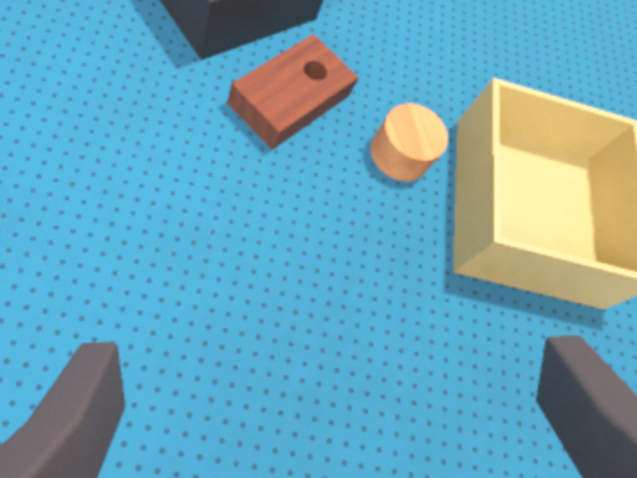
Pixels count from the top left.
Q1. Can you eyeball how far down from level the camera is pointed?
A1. Approximately 62°

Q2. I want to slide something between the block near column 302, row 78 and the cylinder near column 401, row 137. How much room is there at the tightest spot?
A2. Approximately 31 millimeters

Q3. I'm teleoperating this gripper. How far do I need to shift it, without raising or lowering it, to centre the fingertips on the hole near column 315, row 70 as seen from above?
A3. Approximately 219 millimeters

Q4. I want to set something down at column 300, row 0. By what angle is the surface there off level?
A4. Approximately 90°

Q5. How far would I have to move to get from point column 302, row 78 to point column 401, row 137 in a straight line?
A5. Approximately 72 millimeters

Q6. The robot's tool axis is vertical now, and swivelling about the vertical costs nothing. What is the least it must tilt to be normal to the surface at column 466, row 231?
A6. Approximately 90°

